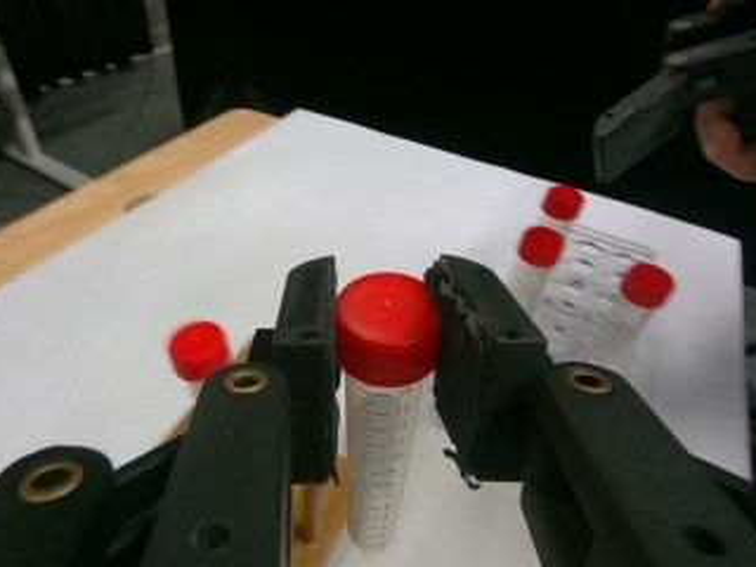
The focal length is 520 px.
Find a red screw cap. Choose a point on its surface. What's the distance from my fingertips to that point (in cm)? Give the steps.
Where the fingertips would meet: at (381, 318), depth ≈ 11.4 cm
Red screw cap: at (199, 350), depth ≈ 17.8 cm
Ahead = object depth - fingertip depth = 17.8 - 11.4 = 6.4 cm
Right of the fingertips ≈ -5.7 cm
Down from the fingertips ≈ 1.5 cm
Straight-line distance = sqrt(ahead^2 + right^2 + down^2) = sqrt(6.4^2 + (-5.7)^2 + 1.5^2) = 8.7 cm
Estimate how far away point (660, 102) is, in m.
0.19
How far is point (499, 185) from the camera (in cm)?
53.8
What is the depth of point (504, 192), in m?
0.53
